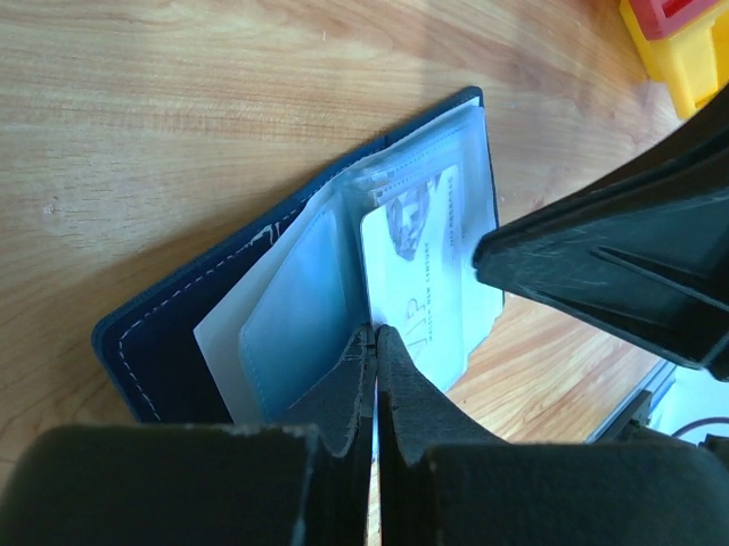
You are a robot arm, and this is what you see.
the spot at (415, 430) → the silver-grey credit card at (422, 267) length: 8.9 cm.
the spot at (216, 176) → the spot at (678, 79) length: 28.4 cm.
the spot at (168, 419) → the spot at (370, 346) length: 5.0 cm.
the spot at (255, 279) → the spot at (260, 243) length: 0.9 cm.
the spot at (678, 79) depth from viewpoint: 27.8 cm.
